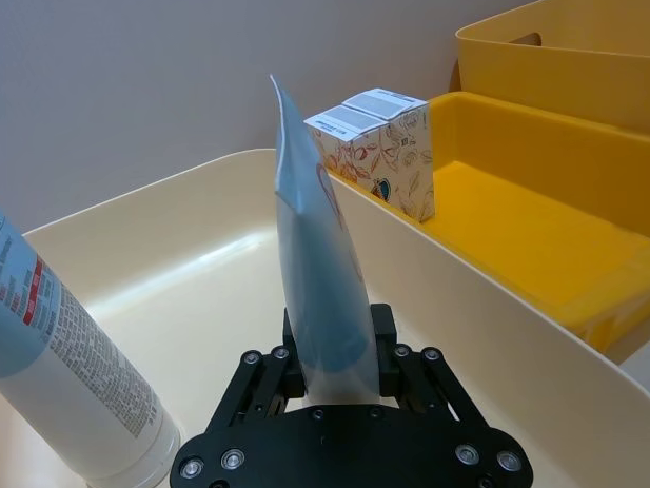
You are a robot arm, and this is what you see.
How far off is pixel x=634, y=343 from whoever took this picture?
227 mm.
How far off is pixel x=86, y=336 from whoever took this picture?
173 mm.
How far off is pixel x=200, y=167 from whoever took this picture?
332 mm.
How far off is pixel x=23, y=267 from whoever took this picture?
158 mm.
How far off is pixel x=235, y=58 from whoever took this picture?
312 mm.
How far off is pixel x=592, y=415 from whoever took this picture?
150 mm.
